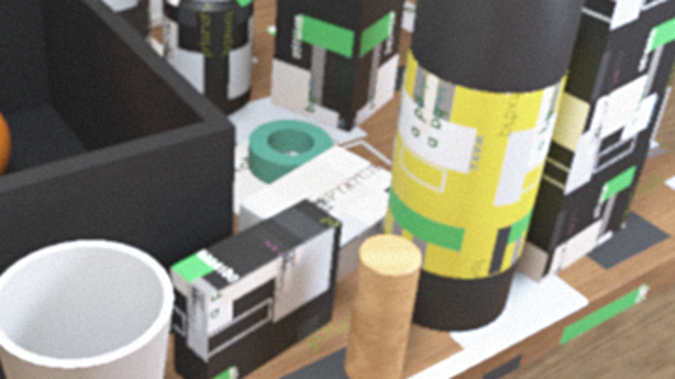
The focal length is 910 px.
[INFO] camera depth of the point at 47,60: 63 centimetres
[INFO] the box at 253,295 depth estimate: 43 centimetres
[INFO] the point at 311,185 distance from viewpoint: 56 centimetres
[INFO] the point at 343,140 range from camera: 65 centimetres
[INFO] viewer distance to the point at 574,159: 49 centimetres
[INFO] the point at 305,51 depth (from camera): 65 centimetres
